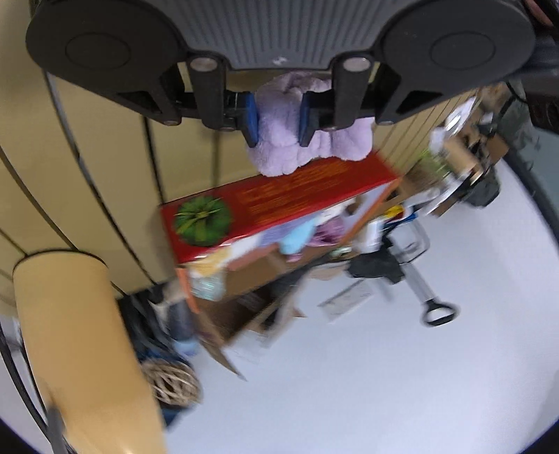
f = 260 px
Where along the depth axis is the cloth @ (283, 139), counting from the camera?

0.129 metres

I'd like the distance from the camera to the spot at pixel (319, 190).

0.295 metres

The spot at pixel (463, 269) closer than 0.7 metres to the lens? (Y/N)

N

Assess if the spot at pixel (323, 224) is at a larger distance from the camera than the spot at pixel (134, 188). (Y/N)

Y

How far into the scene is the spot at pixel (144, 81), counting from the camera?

0.057 metres

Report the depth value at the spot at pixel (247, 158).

0.258 metres

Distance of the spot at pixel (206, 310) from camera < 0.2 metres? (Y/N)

N

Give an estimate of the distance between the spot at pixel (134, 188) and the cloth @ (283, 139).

0.151 metres

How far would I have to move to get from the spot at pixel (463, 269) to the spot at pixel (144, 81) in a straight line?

1.706 metres

